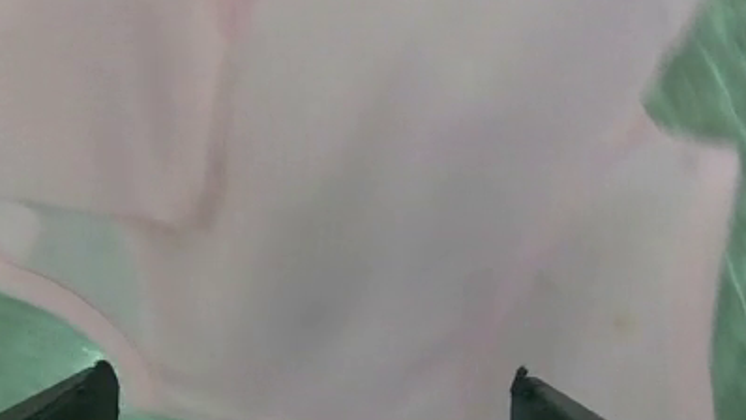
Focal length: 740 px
(1) Give the lateral move that would center the gripper on the pink cloth at (295, 124).
Solution: Left 0.6 inches.
(2) how far forward must the claw go to be level with the pink cloth at (295, 124)
[1] 31.0 inches [2] 11.6 inches [3] 7.1 inches [4] 19.0 inches
Solution: 3
